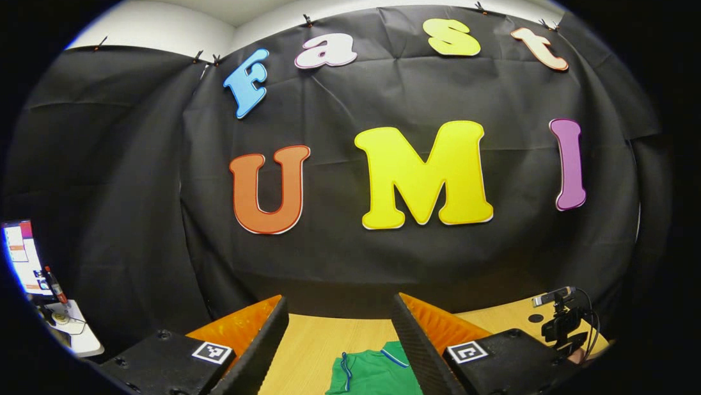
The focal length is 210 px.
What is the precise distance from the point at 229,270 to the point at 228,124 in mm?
557

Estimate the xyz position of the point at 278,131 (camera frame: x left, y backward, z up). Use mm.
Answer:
(196, -512, 207)

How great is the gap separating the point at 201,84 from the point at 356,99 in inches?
25.96

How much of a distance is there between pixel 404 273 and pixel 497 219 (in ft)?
0.931

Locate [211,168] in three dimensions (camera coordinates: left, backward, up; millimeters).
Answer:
(444, -543, 109)

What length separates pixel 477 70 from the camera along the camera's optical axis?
387 millimetres

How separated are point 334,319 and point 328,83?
76.5 centimetres

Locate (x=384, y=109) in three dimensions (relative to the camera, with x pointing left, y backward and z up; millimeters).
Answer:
(-83, -454, 242)

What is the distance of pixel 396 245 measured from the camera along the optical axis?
0.471 m

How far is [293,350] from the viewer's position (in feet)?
1.198

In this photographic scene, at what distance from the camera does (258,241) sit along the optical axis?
1.771ft

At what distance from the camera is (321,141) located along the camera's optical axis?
1.600ft

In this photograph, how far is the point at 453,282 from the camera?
45.5cm

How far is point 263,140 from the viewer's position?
0.522 meters

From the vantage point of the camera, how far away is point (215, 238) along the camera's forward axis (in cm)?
56.0

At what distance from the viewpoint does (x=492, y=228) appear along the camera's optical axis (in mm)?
419

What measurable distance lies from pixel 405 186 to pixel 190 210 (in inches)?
26.95

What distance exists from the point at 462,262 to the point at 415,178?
27.5cm
